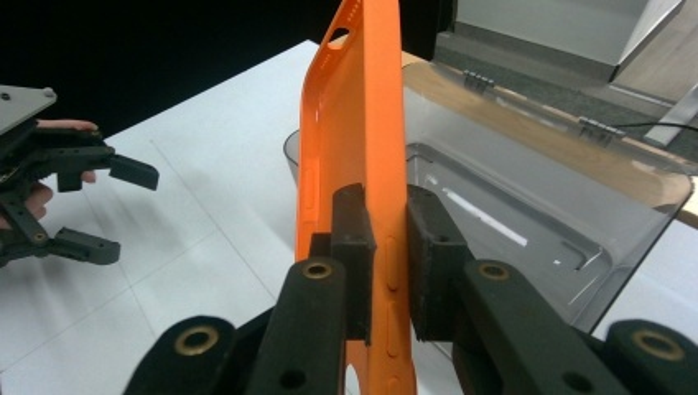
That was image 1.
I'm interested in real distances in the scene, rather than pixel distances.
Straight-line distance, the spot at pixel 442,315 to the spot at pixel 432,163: 12.6 in.
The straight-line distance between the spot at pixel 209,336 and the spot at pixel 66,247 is 10.3 in.
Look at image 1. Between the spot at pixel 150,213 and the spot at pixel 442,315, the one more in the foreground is the spot at pixel 442,315.
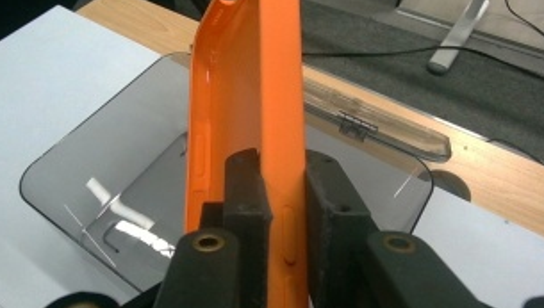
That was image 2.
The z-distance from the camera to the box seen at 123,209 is 13.3 in.
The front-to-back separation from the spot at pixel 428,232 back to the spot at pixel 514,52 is 46.2 in.
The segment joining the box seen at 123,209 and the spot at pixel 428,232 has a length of 10.5 in.
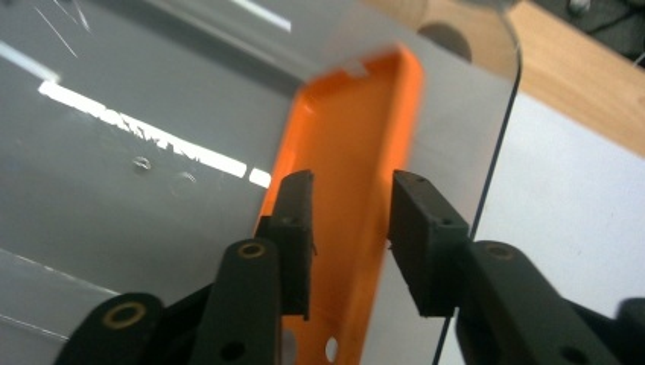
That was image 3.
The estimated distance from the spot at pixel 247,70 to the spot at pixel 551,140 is 8.2 in.
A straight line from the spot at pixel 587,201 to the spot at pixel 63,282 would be 12.3 in long.
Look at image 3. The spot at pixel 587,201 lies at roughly 8.9 in from the camera.
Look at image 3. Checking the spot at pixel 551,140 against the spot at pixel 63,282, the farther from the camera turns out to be the spot at pixel 551,140.
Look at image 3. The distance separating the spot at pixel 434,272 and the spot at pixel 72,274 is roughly 6.3 in.
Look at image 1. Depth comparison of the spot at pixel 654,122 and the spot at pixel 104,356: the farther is the spot at pixel 654,122.
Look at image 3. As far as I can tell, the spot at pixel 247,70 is 7.2 in from the camera.
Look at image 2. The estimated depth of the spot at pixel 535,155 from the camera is 48.8 in.
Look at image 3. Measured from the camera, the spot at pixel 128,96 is 6.6 in away.
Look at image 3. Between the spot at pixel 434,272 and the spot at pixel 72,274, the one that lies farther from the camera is the spot at pixel 72,274.
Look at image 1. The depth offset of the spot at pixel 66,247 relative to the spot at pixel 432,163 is -5.2 in.
